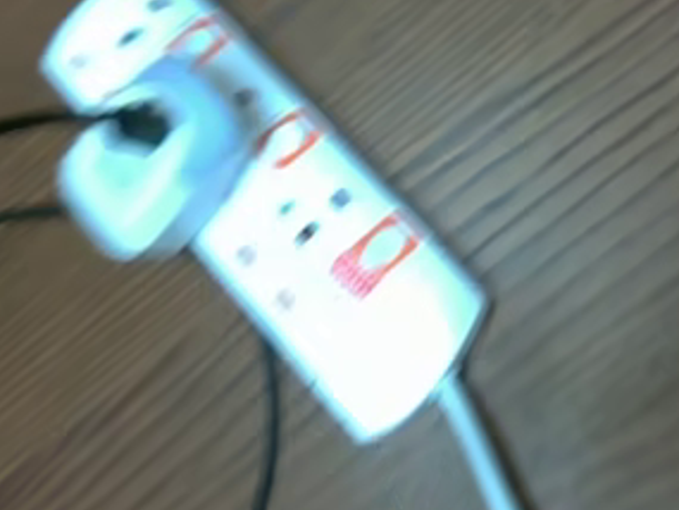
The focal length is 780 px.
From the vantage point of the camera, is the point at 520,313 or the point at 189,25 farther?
the point at 189,25

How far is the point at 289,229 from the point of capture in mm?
283

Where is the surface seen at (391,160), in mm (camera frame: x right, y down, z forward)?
(20, -36, 297)

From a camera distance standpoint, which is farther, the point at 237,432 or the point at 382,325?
the point at 237,432

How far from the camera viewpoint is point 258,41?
1.040ft

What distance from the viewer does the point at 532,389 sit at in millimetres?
277

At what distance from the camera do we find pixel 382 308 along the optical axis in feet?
0.888

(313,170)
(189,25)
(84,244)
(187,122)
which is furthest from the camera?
(84,244)

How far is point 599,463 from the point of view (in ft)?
0.882

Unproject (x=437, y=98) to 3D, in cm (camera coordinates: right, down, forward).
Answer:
(3.7, -5.9, 29.1)

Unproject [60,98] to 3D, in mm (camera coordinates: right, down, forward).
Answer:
(-125, -70, 349)

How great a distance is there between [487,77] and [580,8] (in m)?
0.040

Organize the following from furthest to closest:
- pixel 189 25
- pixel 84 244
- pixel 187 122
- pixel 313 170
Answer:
pixel 84 244 > pixel 189 25 > pixel 313 170 > pixel 187 122

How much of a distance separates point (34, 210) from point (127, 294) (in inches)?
2.43

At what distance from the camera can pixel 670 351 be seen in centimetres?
26.2

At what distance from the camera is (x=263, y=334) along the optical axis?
0.314m

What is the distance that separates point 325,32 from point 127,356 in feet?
0.523

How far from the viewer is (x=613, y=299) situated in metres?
0.268

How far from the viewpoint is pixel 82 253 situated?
34.4 cm

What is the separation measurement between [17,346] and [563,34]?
0.269 meters

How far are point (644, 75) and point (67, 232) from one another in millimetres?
246

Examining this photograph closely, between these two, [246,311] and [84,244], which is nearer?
[246,311]

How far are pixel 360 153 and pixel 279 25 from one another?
2.53 inches
